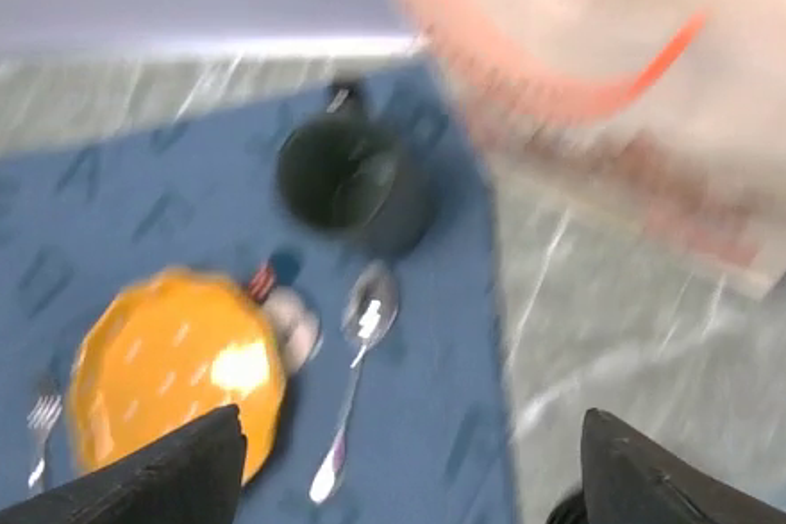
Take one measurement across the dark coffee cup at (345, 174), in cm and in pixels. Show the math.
Actual size ≈ 11.3 cm
Edges: (304, 123), (406, 250)
Size in the image = √((406 − 304)² + (250 − 123)²) = 163 px
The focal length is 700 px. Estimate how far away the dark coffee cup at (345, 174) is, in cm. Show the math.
Depth = focal length × actual size ÷ size in the image = 700 × 11.3 ÷ 163 = 48.5 cm
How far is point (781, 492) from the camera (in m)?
0.443
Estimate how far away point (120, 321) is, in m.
0.584
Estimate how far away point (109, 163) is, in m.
0.620
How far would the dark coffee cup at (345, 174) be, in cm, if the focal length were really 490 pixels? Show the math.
Depth = focal length × actual size ÷ size in the image = 490 × 11.3 ÷ 163 = 34.0 cm
